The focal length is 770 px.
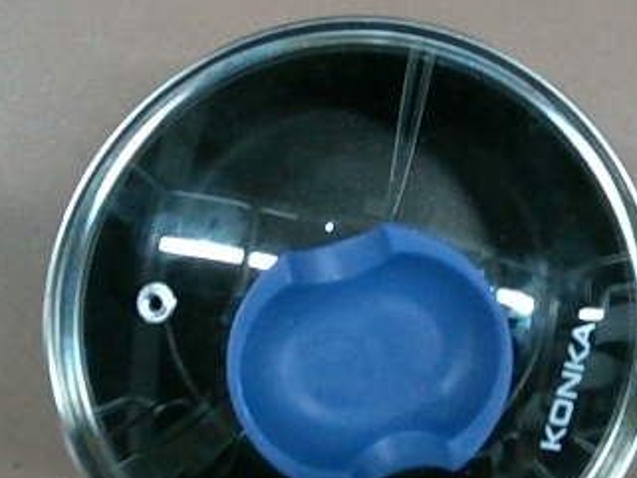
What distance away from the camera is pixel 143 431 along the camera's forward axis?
22.3 cm

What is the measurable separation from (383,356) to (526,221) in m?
0.10

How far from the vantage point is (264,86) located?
0.757 ft

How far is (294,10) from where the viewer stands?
298mm

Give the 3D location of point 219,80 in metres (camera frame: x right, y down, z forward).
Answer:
(-0.028, -0.045, 0.220)

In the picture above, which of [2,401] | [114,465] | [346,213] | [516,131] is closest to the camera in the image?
[114,465]

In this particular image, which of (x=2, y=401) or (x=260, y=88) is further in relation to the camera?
(x=2, y=401)

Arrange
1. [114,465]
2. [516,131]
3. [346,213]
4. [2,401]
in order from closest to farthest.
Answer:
[114,465]
[516,131]
[346,213]
[2,401]

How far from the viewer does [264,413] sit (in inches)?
6.38

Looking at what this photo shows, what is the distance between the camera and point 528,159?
236 mm

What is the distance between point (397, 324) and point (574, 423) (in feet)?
0.26

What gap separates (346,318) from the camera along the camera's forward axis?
0.17 meters

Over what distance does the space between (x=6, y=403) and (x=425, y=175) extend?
182 millimetres

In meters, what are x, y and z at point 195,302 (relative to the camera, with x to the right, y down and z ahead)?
(-0.037, 0.020, 0.239)

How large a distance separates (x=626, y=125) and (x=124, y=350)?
204 mm

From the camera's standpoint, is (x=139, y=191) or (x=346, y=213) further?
(x=346, y=213)

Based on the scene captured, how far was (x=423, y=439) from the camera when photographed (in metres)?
0.17

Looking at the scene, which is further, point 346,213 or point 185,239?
point 346,213

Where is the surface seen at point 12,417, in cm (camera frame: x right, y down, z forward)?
(-11.6, 6.9, 30.3)

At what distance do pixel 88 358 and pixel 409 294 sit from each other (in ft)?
0.32

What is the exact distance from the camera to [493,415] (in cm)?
16.3

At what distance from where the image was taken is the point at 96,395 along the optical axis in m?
0.21

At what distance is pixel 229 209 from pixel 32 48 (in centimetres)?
11.5
